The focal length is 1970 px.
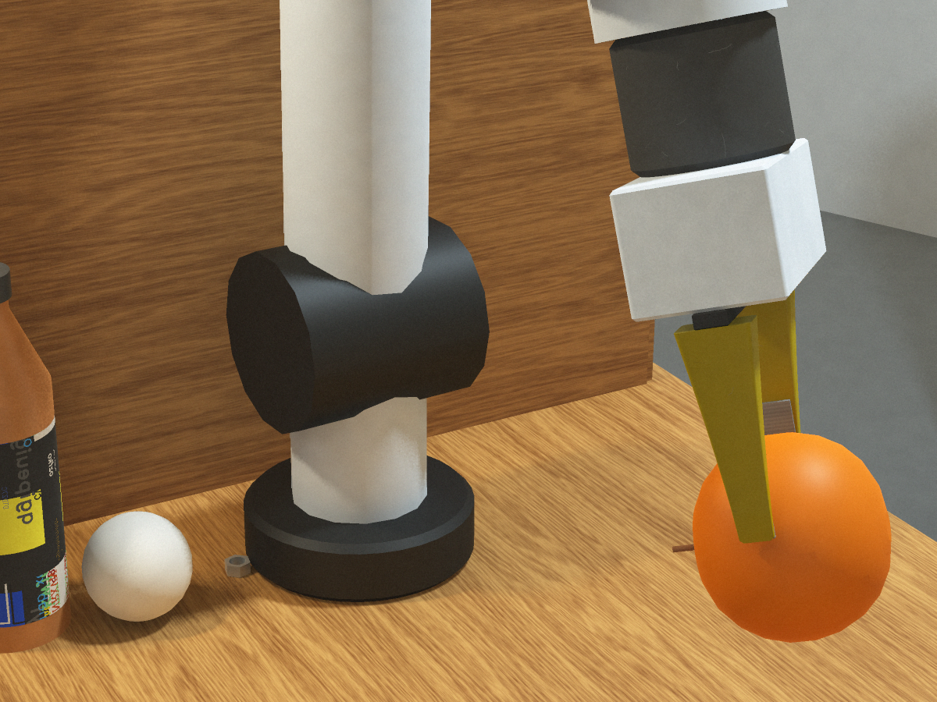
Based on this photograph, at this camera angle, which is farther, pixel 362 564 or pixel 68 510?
pixel 68 510

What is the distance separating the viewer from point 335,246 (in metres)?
0.99

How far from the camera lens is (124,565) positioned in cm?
99.5

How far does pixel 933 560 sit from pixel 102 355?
1.560 ft

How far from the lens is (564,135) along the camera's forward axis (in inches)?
47.66

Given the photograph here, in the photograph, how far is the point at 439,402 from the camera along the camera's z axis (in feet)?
4.04

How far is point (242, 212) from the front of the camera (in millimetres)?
1114

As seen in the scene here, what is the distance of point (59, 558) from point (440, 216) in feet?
1.06

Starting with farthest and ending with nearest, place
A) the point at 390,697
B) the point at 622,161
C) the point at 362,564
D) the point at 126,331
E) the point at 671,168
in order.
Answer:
the point at 622,161 → the point at 126,331 → the point at 362,564 → the point at 390,697 → the point at 671,168

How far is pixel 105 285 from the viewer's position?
42.73 inches

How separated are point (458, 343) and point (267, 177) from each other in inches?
6.55

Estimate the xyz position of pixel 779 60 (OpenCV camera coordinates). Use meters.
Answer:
(0.118, -0.110, 0.747)

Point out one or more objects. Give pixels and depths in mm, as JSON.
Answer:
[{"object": "nut", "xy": [237, 565], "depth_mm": 1068}]

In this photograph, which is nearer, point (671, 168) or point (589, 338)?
point (671, 168)

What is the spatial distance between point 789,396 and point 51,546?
0.39 metres

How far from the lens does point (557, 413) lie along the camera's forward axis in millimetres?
1271

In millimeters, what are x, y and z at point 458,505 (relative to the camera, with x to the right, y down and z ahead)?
(-5, 84, 1074)

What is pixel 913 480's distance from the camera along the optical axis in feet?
9.18
